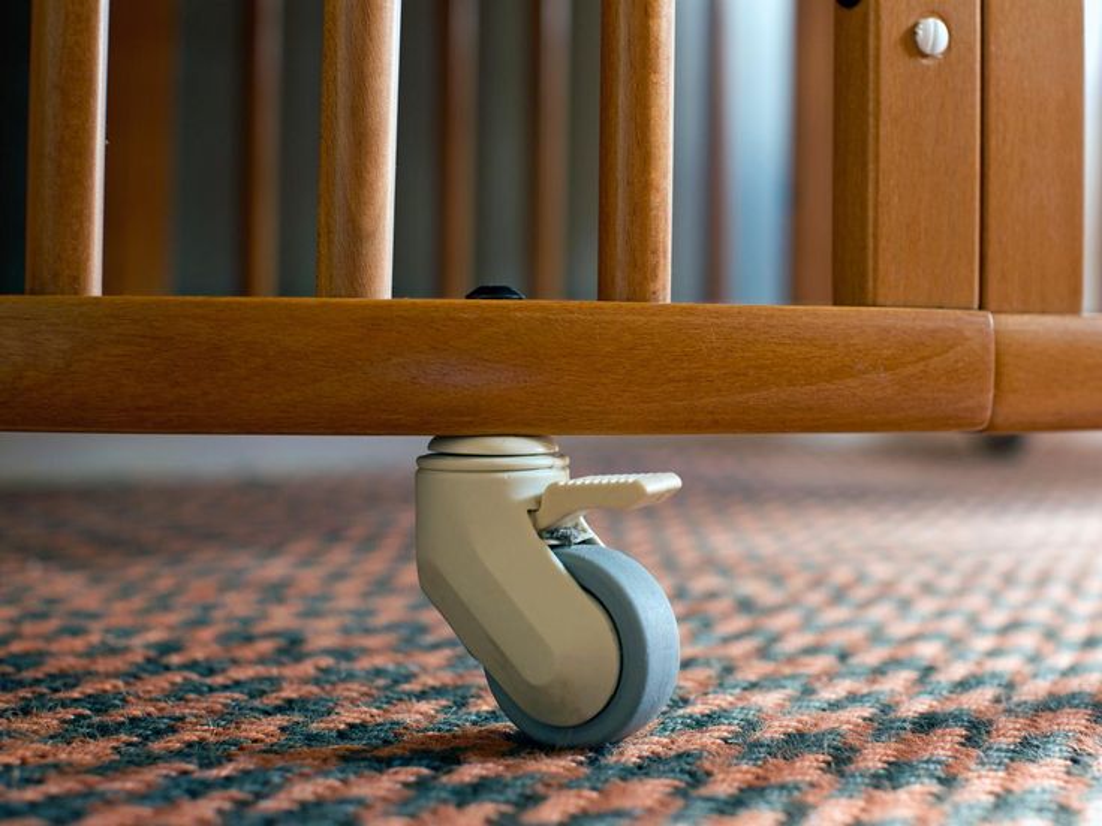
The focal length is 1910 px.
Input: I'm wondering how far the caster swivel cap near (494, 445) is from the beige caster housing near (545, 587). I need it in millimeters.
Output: About 41 mm apart.
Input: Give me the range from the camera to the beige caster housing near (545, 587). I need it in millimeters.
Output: 472 mm from the camera.
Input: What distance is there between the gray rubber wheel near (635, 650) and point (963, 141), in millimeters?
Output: It's about 173 mm.
